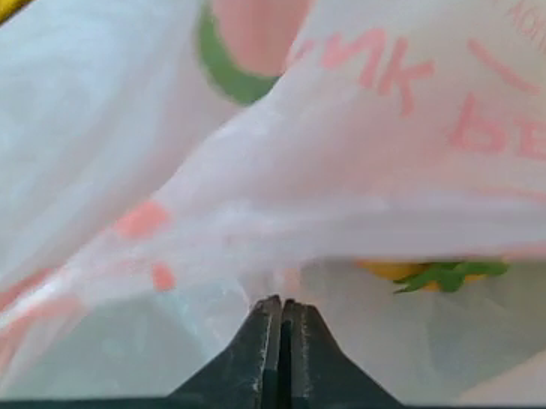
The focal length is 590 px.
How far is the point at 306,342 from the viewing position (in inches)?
4.28

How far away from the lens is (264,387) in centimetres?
8.7

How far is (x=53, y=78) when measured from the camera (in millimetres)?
265

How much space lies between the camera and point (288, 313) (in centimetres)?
13.0

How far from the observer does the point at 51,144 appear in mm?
259

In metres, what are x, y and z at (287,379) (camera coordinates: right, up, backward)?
(0.002, -0.029, -0.094)

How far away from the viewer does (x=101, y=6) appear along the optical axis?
10.53 inches

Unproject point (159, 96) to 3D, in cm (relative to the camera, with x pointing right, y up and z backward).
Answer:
(-4.9, 4.6, -25.9)

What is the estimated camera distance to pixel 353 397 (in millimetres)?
84

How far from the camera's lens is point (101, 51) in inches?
10.34

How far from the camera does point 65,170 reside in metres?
0.258
